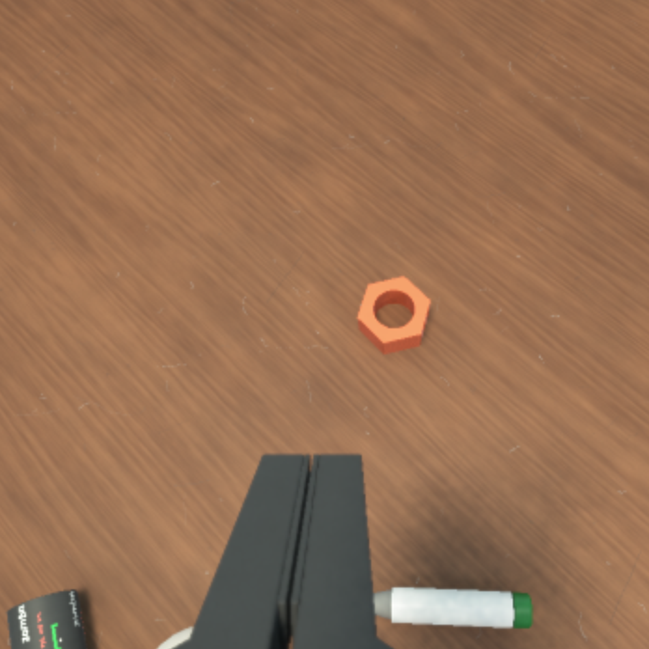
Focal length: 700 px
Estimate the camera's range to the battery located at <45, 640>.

353 millimeters.

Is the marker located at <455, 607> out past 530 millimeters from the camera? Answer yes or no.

No.

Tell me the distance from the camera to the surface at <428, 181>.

468 millimeters.

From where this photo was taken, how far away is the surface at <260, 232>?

464 millimeters.

